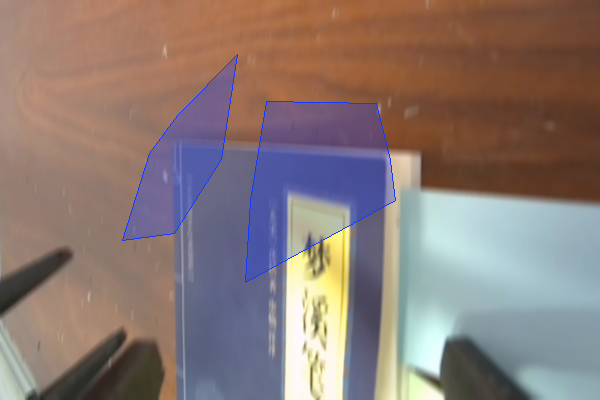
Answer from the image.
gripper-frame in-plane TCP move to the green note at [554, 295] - right by 0.068 m / up by 0.018 m
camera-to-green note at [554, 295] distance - 0.088 m
